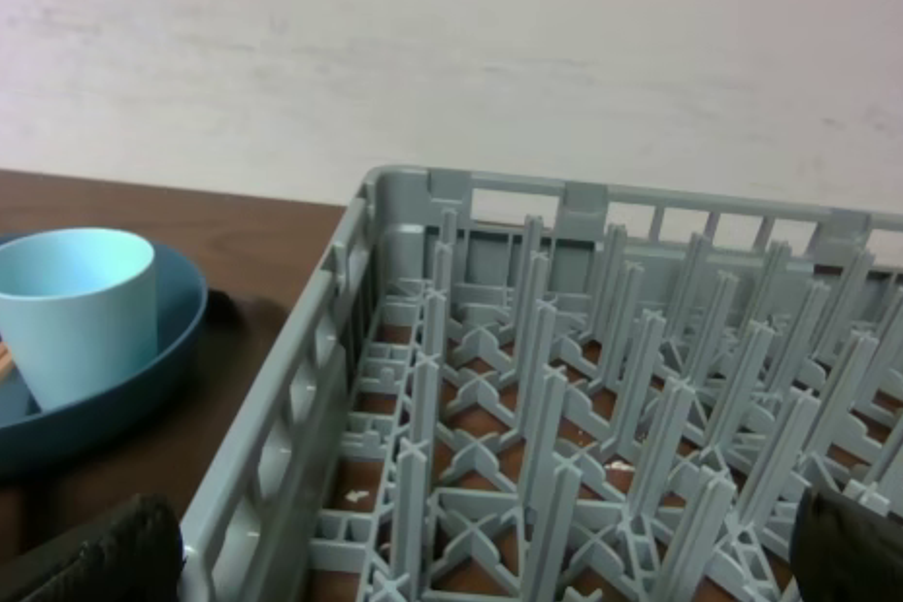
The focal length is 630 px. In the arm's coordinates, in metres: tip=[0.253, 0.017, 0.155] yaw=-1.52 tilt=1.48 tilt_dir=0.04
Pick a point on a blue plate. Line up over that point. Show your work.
Blue plate: pixel (8, 439)
Spot straight below the gripper: below the image
Gap right in the image ≈ -0.191 m
Gap up in the image ≈ 0.137 m
Image right, in the arm's axes = (cos(yaw), sin(yaw)) = (cos(-1.52), sin(-1.52)) = (0.051, -0.999)
Image up, in the arm's axes = (-sin(yaw), cos(yaw)) = (0.999, 0.051)
Move = gap right * image right + gap up * image up = -0.191 * (0.051, -0.999) + 0.137 * (0.999, 0.051) = (0.127, 0.198) m
New position = tip + move = (0.253, 0.017) + (0.127, 0.198) = (0.380, 0.215) m
Length of the move = sqrt(0.127^2 + 0.198^2) = 0.235 m
Lined up already (within 0.02 m)? 0.235 >= 0.02, so no
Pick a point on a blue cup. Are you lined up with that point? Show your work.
Blue cup: pixel (65, 278)
Spot straight below the gripper: below the image
Gap right in the image ≈ -0.207 m
Gap up in the image ≈ 0.222 m
Image right, in the arm's axes = (cos(yaw), sin(yaw)) = (cos(-1.52), sin(-1.52)) = (0.051, -0.999)
Image up, in the arm's axes = (-sin(yaw), cos(yaw)) = (0.999, 0.051)
Move = gap right * image right + gap up * image up = -0.207 * (0.051, -0.999) + 0.222 * (0.999, 0.051) = (0.211, 0.218) m
New position = tip + move = (0.253, 0.017) + (0.211, 0.218) = (0.464, 0.235) m
Length of the move = sqrt(0.211^2 + 0.218^2) = 0.303 m
Lined up (within 0.02 m)? 0.303 >= 0.02, so no
